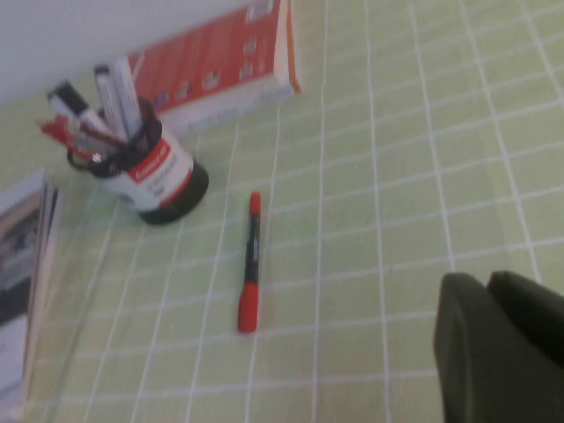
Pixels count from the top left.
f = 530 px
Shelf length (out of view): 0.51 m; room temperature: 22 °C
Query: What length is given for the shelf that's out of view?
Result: 0.51 m
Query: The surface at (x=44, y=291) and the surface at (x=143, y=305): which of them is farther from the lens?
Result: The surface at (x=44, y=291).
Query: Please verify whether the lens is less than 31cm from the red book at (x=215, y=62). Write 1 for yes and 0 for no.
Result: 0
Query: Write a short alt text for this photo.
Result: A marker lies on a pale gridded surface near a cup of pens and some printed items.
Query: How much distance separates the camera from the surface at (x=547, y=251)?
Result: About 32.8cm.
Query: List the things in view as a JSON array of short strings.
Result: ["marker", "cup holding pens", "red and white book or box", "printed paper or magazine", "gridded surface", "dark gripper part"]
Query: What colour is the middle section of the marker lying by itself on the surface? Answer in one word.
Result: Black
